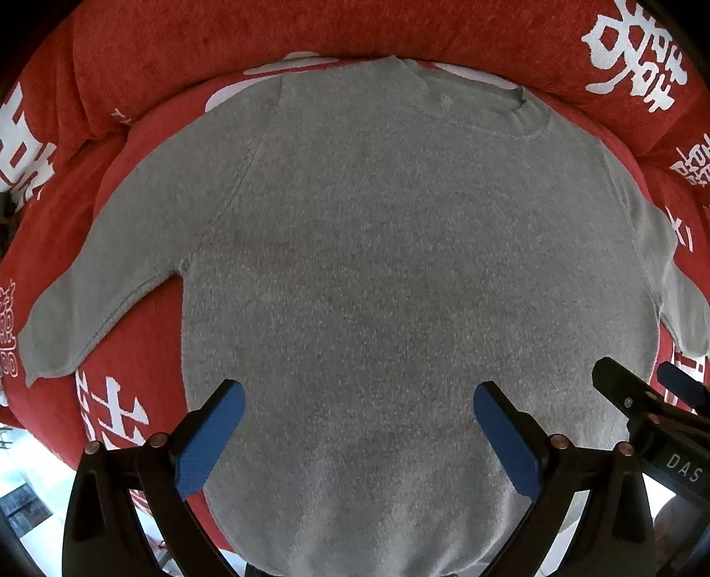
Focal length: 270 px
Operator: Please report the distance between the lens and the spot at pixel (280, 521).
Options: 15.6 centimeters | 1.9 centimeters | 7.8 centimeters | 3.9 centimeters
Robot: 15.6 centimeters
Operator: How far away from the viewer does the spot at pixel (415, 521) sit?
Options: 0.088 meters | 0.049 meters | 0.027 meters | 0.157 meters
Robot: 0.157 meters
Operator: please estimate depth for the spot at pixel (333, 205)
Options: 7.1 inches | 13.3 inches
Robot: 7.1 inches
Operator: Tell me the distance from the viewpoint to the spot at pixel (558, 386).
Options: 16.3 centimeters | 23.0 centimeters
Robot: 16.3 centimeters
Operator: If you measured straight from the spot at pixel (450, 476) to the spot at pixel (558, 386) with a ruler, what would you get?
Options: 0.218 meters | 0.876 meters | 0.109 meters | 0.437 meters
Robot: 0.109 meters
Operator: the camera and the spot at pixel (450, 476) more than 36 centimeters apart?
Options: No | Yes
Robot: No
